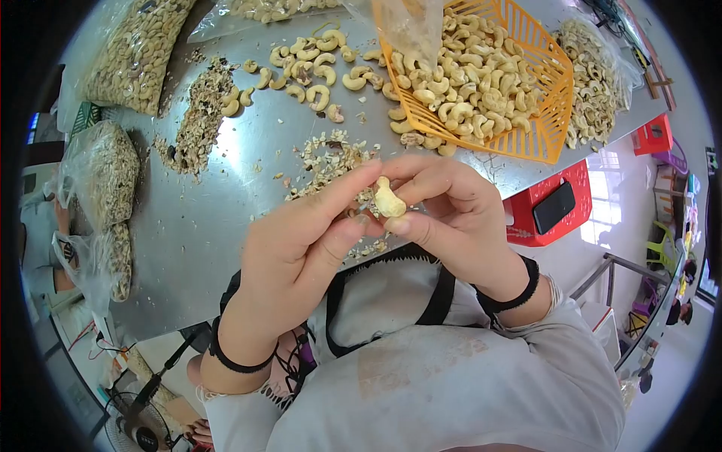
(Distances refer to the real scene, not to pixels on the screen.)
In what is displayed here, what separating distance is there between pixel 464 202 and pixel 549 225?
0.502 metres

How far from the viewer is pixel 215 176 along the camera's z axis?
0.233 m

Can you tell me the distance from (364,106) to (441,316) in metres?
0.262

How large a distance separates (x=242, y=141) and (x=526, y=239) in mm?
635

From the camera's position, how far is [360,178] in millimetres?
118

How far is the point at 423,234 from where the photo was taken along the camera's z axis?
0.135 metres

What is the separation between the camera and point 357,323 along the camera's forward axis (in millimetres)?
278

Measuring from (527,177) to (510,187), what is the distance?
0.032 metres

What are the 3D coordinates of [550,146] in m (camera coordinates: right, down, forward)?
(0.192, -0.086, 0.182)

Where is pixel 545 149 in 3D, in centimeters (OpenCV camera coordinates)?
(18.3, -8.1, 18.4)

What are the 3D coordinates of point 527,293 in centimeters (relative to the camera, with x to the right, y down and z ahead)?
(15.1, 6.4, 18.0)

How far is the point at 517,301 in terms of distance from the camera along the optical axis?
18.5 cm

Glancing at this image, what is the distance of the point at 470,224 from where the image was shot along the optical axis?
0.135 metres

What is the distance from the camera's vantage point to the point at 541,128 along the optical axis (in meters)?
0.199

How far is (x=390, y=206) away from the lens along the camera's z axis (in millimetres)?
125

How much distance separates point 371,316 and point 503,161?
25.0 centimetres

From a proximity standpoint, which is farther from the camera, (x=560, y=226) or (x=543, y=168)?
(x=560, y=226)

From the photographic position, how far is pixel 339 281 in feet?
1.173

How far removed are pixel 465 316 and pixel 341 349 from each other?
0.180 metres
